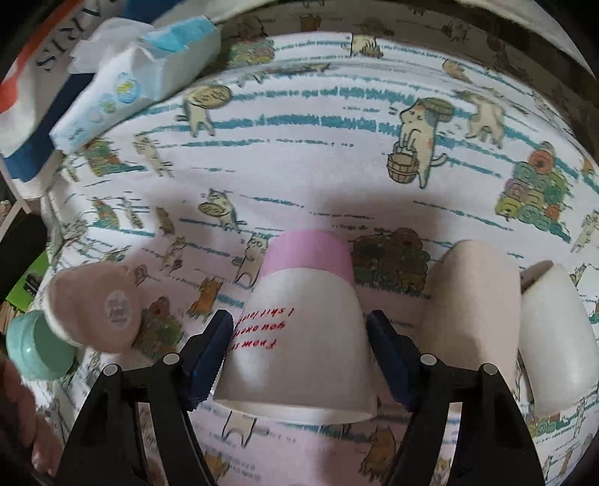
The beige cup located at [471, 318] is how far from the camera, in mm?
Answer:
95 mm.
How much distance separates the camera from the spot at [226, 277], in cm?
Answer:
20.4 cm.
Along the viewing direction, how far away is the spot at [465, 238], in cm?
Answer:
13.4 cm.
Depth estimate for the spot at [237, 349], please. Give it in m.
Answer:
0.090 m.
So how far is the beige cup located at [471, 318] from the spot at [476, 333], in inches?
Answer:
0.4 in.
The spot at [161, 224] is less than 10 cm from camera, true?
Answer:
No.
